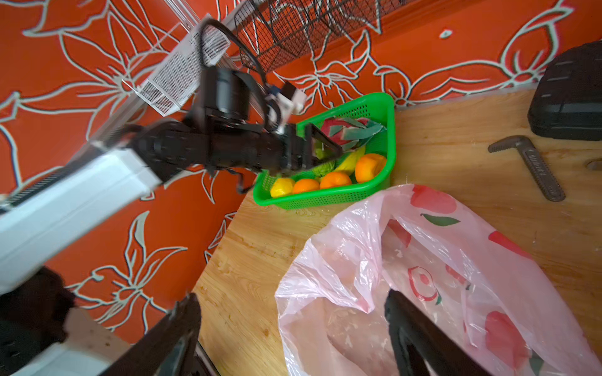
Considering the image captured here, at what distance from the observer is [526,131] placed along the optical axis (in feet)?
1.193

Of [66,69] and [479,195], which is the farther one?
[66,69]

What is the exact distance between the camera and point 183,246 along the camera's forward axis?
0.690m

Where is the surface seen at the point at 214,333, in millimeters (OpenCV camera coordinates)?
(-195, 353, 521)

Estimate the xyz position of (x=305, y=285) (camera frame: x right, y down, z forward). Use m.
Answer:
(0.016, 0.126, 0.272)

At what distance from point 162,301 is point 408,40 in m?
0.938

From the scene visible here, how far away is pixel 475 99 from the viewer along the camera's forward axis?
456 millimetres

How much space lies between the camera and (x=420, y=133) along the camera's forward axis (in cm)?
48.9

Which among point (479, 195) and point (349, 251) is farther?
point (479, 195)

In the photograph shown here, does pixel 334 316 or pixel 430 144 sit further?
pixel 430 144

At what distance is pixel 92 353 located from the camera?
0.870 feet

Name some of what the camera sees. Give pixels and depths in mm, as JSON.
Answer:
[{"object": "green basket", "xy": [325, 196], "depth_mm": 466}, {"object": "lemon", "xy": [282, 188], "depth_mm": 559}]

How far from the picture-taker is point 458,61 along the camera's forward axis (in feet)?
1.481

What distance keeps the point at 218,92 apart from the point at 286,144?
0.374ft

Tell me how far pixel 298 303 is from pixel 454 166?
374 millimetres

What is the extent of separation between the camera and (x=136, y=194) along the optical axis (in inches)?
9.67

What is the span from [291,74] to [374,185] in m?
0.480

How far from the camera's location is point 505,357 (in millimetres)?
220
